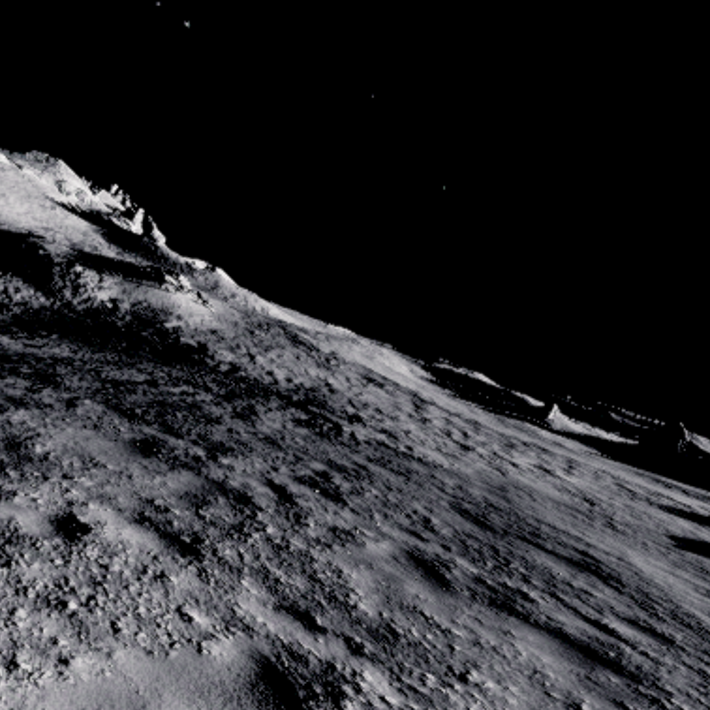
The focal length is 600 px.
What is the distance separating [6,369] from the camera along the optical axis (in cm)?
1168

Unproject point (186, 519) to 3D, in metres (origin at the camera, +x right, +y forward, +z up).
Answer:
(-1.77, 6.29, -1.66)

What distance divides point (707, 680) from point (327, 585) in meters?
3.96

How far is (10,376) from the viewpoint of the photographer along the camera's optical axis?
36.1 feet

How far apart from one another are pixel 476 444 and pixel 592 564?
14.3 m

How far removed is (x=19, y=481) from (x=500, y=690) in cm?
448

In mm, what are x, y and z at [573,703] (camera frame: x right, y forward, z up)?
(1581, 5288, -2573)

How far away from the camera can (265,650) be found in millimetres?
4150

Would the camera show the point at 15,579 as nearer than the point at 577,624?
Yes

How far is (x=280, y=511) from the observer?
7.70 meters

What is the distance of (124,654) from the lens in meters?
3.39

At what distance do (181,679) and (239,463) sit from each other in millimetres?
6262

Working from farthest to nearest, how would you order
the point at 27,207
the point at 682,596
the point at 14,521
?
the point at 27,207 > the point at 682,596 > the point at 14,521

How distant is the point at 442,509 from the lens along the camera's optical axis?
11.2 meters

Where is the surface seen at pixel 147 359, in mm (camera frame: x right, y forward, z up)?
(-7999, 22318, -164)

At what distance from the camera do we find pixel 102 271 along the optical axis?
39116mm

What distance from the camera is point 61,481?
6088mm

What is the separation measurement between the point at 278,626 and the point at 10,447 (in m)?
4.06

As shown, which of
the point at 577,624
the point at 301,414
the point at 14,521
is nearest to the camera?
the point at 14,521

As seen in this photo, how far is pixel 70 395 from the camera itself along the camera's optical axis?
430 inches

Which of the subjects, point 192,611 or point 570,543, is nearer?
point 192,611

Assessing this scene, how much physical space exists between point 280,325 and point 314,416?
114 feet

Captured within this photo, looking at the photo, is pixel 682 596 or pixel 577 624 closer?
pixel 577 624
